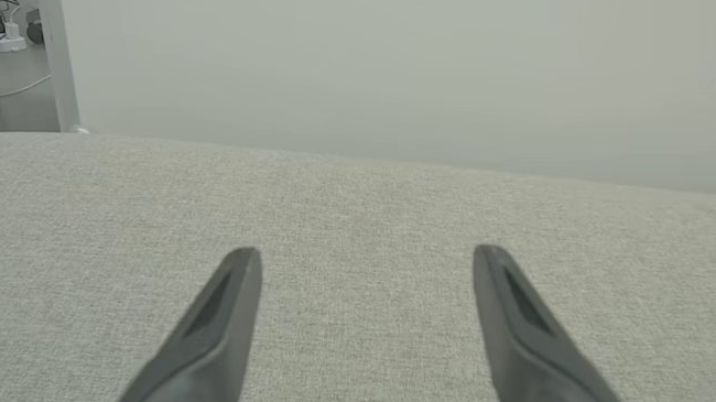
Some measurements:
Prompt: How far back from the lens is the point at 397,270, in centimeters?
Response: approx. 31.9 cm

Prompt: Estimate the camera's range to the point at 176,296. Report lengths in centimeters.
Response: approx. 28.1 cm

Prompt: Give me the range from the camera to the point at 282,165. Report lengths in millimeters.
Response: approx. 438 mm

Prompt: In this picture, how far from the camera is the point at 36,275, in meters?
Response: approx. 0.284 m

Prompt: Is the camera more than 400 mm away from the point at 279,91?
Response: yep

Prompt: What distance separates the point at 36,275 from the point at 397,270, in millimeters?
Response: approx. 201 mm

